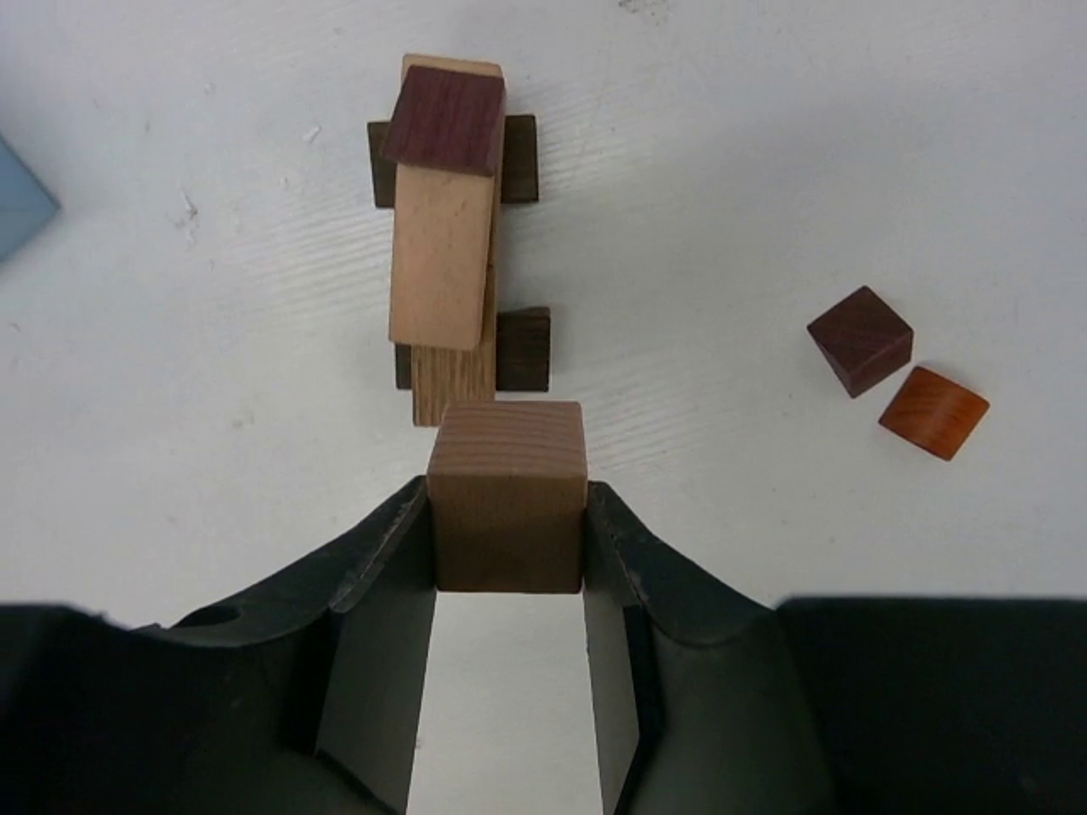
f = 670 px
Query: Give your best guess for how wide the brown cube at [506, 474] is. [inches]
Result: Roughly 1.2 inches
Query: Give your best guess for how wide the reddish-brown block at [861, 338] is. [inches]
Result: Roughly 1.2 inches
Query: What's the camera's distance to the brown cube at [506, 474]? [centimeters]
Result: Roughly 12.4 centimeters
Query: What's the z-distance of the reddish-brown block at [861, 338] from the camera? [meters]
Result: Roughly 0.268 meters
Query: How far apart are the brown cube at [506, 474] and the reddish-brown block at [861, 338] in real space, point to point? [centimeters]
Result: Roughly 20.4 centimeters
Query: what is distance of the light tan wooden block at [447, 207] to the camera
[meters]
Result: Roughly 0.212 meters
